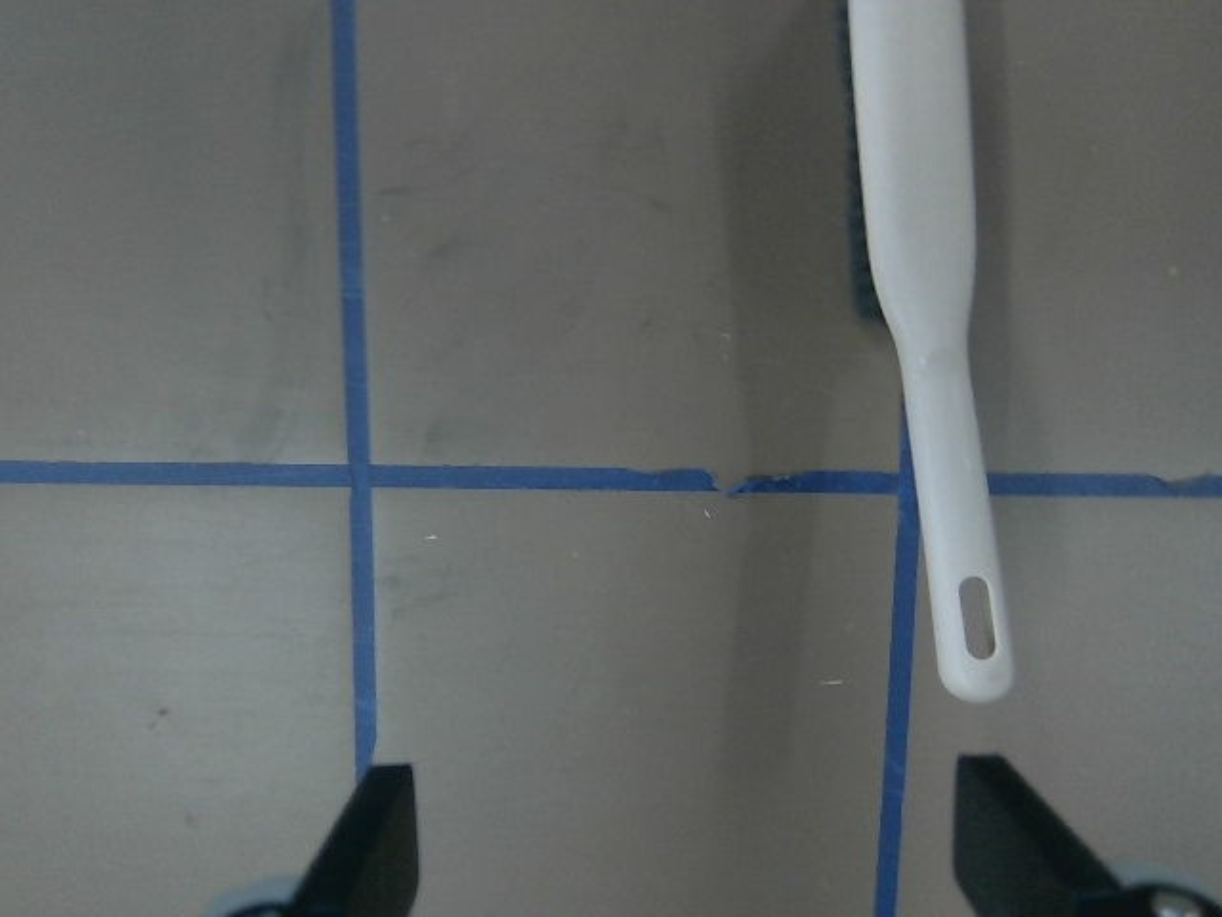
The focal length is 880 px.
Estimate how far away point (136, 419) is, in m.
0.39
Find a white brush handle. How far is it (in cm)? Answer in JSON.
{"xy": [951, 488], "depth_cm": 30.9}
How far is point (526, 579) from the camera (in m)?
0.39
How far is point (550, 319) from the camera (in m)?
0.38
